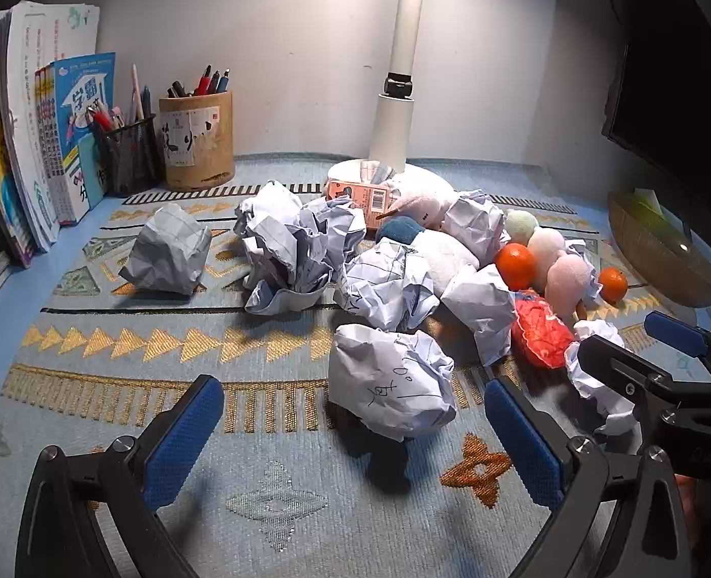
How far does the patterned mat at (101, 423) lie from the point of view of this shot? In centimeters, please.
11.9 cm

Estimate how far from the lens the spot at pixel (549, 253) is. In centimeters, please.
22.4 cm

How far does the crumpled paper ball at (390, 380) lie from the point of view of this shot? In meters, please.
0.122 m

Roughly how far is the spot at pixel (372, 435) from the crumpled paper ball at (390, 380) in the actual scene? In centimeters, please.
4.4 cm

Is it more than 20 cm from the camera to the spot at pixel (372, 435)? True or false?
false

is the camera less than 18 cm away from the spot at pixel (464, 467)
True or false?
true

